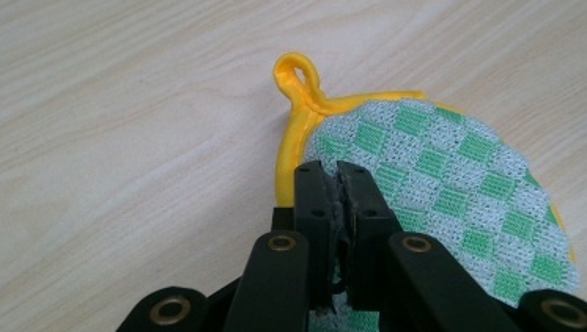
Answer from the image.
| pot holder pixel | <454, 173> |
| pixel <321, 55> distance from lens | 6.7 inches |
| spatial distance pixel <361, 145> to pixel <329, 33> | 2.8 inches |
